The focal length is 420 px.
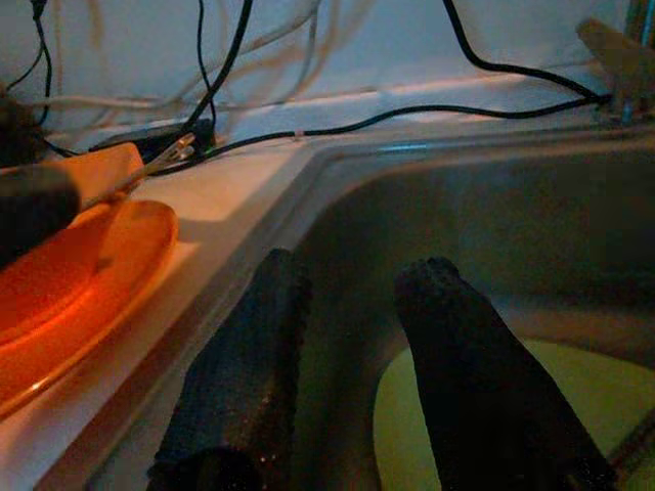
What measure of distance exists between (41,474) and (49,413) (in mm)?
29

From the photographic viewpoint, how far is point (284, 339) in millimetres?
70

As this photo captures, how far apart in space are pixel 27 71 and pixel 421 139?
49.3 cm

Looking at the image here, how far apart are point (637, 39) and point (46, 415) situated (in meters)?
0.408

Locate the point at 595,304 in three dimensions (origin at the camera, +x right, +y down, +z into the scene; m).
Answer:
(0.223, 0.053, 0.339)

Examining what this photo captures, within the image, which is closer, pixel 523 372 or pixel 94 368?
pixel 523 372

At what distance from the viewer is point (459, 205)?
32.9 cm

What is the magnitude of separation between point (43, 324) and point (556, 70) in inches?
16.23

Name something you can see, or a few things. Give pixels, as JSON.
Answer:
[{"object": "green plate", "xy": [556, 370]}]

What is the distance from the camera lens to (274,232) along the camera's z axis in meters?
0.257

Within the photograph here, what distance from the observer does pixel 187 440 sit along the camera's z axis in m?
0.056

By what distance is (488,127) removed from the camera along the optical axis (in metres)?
0.354

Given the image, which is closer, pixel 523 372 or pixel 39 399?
pixel 523 372

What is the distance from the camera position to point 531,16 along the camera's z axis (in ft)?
1.108

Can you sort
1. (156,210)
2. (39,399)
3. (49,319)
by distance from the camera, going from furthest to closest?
1. (156,210)
2. (49,319)
3. (39,399)

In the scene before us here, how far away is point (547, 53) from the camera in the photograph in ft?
1.137

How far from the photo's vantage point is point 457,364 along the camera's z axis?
0.068 meters

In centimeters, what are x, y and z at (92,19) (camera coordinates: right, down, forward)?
(-26.1, -24.5, 45.0)
